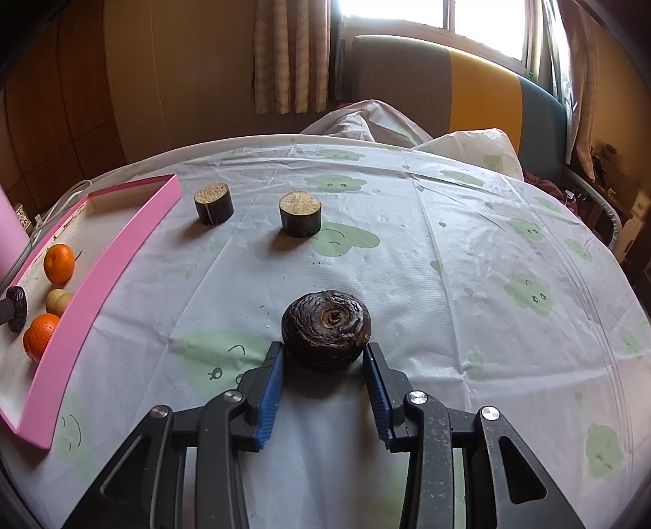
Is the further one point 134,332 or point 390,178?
point 390,178

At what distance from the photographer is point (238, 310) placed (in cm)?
14.6

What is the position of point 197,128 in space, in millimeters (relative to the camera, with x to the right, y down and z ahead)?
(-673, -839, 1031)

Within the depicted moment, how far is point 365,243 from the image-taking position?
7.47 inches

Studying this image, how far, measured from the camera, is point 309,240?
193 millimetres

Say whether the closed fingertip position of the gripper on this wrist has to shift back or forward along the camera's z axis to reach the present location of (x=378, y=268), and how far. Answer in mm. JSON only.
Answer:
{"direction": "forward", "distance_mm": 43}

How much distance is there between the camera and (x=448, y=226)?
210mm

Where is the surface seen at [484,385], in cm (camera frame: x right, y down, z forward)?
(8.9, 5.6, 10.9)

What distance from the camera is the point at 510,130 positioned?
2.277ft

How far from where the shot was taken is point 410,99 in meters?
0.707

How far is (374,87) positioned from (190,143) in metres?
1.018

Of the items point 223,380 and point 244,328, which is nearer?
point 223,380

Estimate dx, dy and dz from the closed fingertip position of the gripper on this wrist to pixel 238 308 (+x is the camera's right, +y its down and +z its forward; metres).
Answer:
(-0.053, -0.022, 0.018)

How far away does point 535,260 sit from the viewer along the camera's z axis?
0.183 metres

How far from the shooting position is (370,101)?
1.864 ft

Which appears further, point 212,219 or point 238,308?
point 212,219

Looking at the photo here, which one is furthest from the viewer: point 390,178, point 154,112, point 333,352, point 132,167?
point 154,112

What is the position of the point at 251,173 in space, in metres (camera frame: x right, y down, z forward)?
(-0.090, -0.138, 0.282)

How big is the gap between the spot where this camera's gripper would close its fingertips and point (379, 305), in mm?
45

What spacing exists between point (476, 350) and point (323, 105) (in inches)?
39.94

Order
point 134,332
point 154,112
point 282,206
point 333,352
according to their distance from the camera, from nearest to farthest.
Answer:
point 333,352 < point 134,332 < point 282,206 < point 154,112

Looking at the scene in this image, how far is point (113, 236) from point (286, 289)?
21.9 cm

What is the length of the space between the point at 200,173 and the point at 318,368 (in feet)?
1.014

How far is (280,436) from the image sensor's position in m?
0.096

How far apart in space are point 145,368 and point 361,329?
125 millimetres

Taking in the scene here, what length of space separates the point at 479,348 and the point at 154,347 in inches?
7.74

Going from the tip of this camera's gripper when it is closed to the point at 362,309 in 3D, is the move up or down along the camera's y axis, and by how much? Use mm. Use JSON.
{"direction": "up", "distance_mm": 24}
